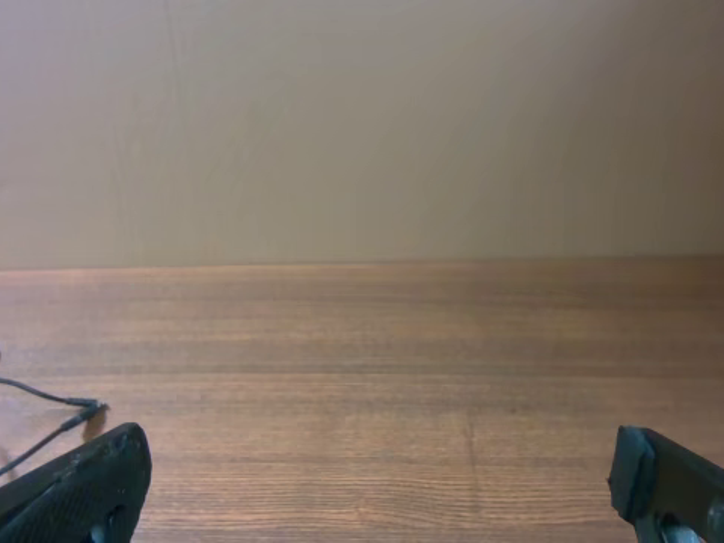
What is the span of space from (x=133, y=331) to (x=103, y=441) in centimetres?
46.2

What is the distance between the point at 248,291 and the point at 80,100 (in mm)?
285

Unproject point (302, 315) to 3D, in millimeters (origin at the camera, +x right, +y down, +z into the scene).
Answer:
(-62, 47, 519)

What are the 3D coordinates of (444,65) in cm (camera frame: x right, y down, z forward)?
(9.1, -22.8, 53.5)

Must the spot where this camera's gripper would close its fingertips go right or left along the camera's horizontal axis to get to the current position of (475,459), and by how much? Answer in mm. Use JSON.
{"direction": "right", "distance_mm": 73}

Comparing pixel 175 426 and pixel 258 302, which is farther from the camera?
pixel 258 302

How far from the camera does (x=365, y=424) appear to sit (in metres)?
0.368

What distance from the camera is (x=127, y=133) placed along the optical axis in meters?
0.579

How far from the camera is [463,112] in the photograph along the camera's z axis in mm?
556

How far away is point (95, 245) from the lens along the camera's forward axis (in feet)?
2.112

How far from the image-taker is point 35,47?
542 mm

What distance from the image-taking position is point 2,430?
382 mm

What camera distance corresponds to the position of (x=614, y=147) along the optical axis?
0.567 metres

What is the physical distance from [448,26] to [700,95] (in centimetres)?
30.4

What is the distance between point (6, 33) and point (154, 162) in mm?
188

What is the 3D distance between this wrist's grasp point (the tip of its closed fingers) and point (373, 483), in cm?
24.6

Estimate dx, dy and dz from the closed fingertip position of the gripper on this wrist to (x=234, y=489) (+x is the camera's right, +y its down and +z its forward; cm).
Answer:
(-8.7, 10.6, 22.5)

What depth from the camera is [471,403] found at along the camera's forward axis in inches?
15.07

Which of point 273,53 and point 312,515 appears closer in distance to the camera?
point 312,515

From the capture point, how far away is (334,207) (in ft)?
2.007

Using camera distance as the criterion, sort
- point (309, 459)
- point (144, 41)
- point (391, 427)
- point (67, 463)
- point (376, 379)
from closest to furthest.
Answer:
point (67, 463), point (309, 459), point (391, 427), point (376, 379), point (144, 41)

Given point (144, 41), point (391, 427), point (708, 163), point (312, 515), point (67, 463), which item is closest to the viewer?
point (67, 463)

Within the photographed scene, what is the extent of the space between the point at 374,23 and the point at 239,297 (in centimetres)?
33.4

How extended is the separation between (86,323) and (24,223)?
20.8 cm

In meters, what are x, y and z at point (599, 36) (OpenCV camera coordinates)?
(0.259, -0.256, 0.515)

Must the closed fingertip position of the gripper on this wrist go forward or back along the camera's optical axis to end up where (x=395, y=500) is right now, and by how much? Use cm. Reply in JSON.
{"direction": "forward", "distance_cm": 21.1}

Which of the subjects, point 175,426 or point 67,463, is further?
point 175,426
